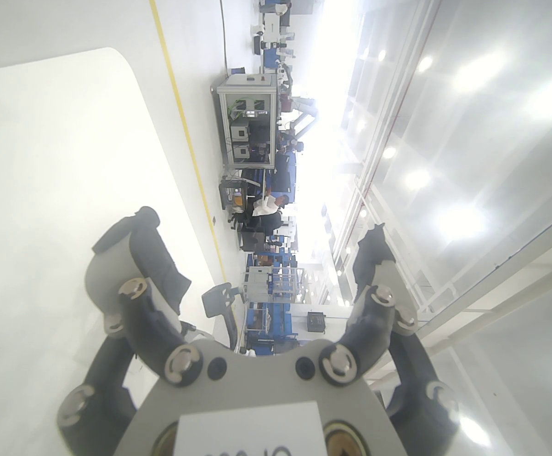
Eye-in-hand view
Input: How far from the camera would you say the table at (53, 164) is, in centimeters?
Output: 23.3 cm from the camera.
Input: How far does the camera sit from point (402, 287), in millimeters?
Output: 96 mm from the camera.
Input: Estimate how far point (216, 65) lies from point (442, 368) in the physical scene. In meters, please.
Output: Roughly 6.401 m in a straight line.
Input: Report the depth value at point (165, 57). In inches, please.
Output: 59.9 in or so.
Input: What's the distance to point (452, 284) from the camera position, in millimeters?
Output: Around 3150 mm.
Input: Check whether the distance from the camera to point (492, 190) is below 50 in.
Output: No.
